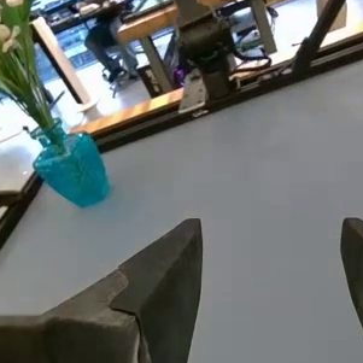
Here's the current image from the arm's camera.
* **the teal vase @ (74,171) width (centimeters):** 8.5
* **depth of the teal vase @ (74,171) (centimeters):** 54.3
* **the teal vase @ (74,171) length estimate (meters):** 0.124
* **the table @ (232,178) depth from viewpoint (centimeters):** 50.2
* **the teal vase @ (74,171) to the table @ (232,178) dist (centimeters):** 22.4
